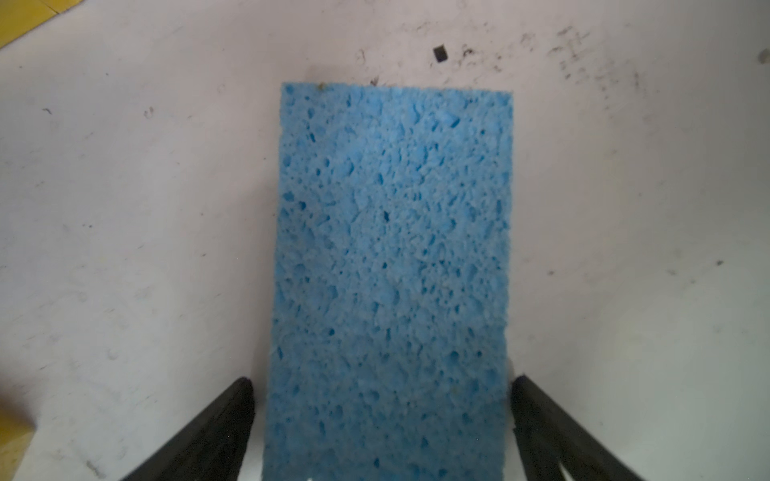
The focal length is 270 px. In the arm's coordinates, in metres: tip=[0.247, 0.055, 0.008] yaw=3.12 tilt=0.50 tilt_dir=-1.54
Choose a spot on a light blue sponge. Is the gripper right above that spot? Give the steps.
Light blue sponge: at (386, 389)
Going straight down, the gripper lands at: (381, 390)
Gap right in the picture ≈ 0.002 m
Gap up in the picture ≈ 0.006 m
Picture right, in the arm's axes = (cos(yaw), sin(yaw)) = (cos(3.12), sin(3.12)) = (-1.000, 0.022)
Picture up, in the arm's axes = (-sin(yaw), cos(yaw)) = (-0.022, -1.000)
Move = gap right × picture right + gap up × picture up = 0.002 × (-1.000, 0.022) + 0.006 × (-0.022, -1.000) = (-0.002, -0.006) m
New position = tip + move = (0.247, 0.055) + (-0.002, -0.006) = (0.245, 0.049) m
Length of the move = √((-0.002)² + (-0.006)²) = 0.006 m
Lined up (within 0.02 m)? 0.006 < 0.02, so yes
